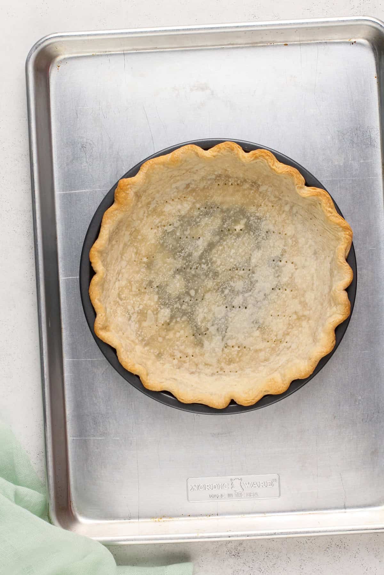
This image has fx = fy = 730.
For this image, determine the depth of the pie crust near (220, 275).

Approximately 667 millimeters

Work out how far the pie crust near (220, 275) is from the dark metal pie pan near (111, 352).

Approximately 123 millimeters

What's the depth of the dark metal pie pan near (111, 352) in this frame?

Approximately 630 millimeters

Work out how far the spot at pixel (3, 21) is from the camera's viewpoint.

Approximately 697 millimeters

How much distance separates the camera from the spot at pixel (295, 261)?

Approximately 659 millimeters

how far away is the spot at pixel (85, 454) from the spot at pixel (3, 21)

Approximately 417 millimeters

What is the distance between the camera and the spot at pixel (85, 454)?

Approximately 684 millimeters

